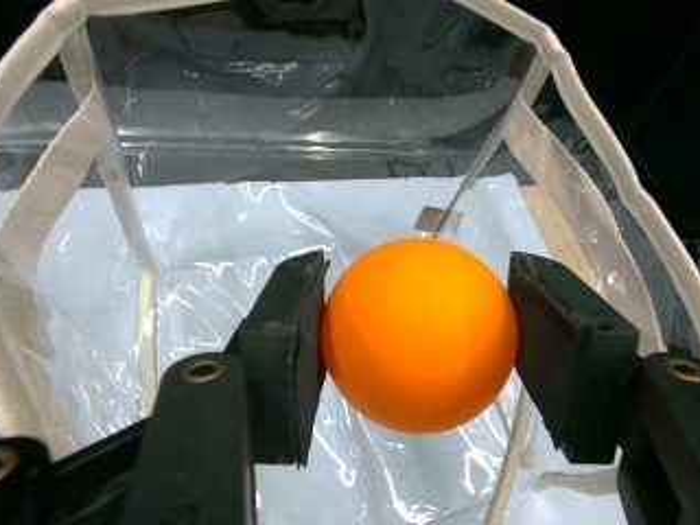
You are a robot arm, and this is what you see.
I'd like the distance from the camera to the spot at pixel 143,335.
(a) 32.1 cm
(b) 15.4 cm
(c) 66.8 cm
a
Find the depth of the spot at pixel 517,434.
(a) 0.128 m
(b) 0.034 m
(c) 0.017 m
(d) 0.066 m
a
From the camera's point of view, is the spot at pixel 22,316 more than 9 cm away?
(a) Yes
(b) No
a
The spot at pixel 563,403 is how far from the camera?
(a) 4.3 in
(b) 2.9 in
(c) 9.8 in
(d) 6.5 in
b
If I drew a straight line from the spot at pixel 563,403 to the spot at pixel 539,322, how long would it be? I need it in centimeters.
1.5 cm.
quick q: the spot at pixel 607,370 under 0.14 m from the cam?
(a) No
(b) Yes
b
